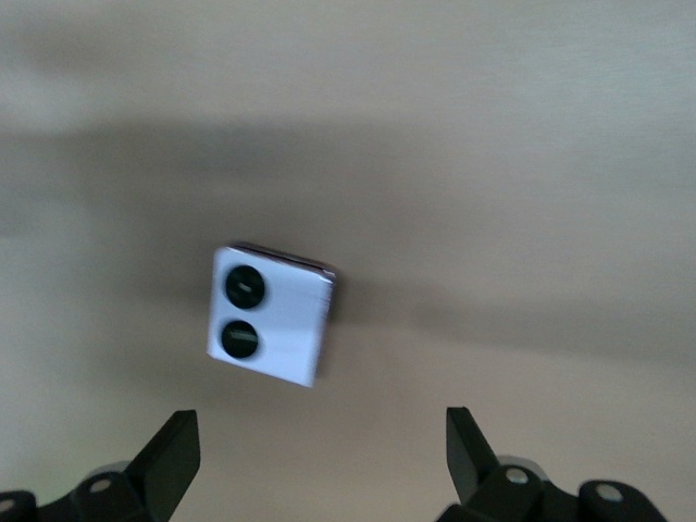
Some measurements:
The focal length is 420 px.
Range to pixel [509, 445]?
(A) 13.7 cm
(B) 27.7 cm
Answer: B
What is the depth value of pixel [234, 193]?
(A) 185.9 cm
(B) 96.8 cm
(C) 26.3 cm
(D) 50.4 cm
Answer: C
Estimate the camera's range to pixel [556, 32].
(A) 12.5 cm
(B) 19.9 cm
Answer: B
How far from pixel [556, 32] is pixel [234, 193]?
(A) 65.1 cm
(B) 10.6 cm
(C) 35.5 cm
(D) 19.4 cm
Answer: D
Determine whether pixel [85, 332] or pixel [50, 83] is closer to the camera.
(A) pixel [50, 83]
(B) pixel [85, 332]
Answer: A
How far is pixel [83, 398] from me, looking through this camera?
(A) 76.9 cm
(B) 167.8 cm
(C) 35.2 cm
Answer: C
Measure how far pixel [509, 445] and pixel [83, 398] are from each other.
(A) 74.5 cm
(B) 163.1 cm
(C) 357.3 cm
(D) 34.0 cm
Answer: D
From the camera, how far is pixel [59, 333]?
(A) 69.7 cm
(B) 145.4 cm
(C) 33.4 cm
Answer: C
